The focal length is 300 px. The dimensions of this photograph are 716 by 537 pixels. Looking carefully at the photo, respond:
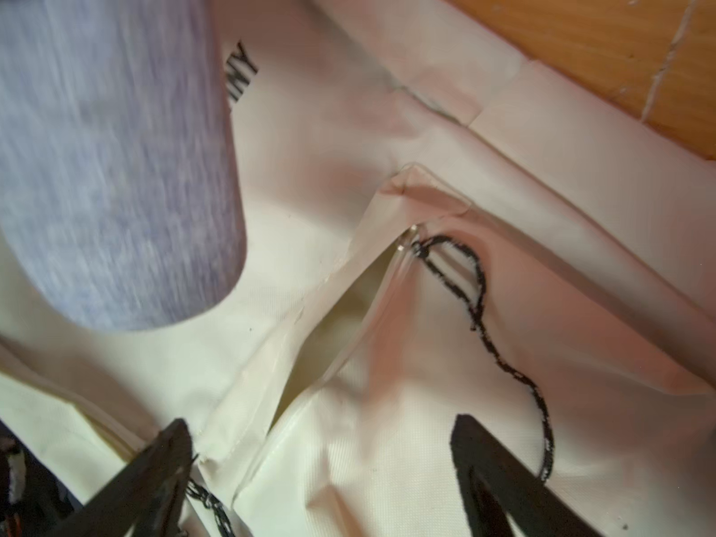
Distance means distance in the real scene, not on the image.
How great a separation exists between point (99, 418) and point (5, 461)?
0.695ft

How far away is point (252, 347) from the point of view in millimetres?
181

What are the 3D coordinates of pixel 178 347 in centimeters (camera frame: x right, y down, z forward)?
(-12.0, 4.9, 18.9)

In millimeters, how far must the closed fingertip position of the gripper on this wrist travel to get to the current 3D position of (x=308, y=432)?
50

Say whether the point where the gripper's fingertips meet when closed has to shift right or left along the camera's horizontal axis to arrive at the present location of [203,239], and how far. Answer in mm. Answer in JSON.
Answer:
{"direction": "left", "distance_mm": 31}

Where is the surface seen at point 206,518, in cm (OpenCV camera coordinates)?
(-8.8, 13.5, 16.8)

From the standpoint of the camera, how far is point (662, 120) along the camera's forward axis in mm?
185

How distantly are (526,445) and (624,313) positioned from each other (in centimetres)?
6.8

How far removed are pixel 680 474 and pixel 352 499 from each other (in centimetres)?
13.6

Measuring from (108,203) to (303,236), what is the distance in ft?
0.379

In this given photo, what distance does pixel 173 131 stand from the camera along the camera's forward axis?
0.066m

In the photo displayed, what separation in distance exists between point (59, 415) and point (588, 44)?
0.377m

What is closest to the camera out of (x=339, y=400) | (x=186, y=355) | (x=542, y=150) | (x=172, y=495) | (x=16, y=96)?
(x=16, y=96)

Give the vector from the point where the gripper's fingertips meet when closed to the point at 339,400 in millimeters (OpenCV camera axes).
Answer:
(3, 9, 44)

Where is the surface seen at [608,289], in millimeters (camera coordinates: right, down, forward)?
(109, 8, 148)

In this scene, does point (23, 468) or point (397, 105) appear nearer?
point (397, 105)

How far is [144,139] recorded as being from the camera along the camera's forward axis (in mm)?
63

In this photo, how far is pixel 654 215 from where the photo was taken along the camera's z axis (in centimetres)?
14.9

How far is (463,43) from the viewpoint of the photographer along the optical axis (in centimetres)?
16.9

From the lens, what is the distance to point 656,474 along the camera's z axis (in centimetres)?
14.2

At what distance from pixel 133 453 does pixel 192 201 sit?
0.181 meters

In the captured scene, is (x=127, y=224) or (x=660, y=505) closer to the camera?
(x=127, y=224)

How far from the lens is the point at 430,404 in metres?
0.144

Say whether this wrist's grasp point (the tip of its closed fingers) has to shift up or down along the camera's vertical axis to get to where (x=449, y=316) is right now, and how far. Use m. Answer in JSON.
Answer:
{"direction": "up", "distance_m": 0.028}

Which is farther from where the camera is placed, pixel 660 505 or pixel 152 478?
pixel 660 505

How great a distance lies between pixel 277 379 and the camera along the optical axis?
0.146m

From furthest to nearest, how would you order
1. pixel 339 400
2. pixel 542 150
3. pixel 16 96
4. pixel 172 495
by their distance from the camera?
pixel 542 150
pixel 339 400
pixel 172 495
pixel 16 96
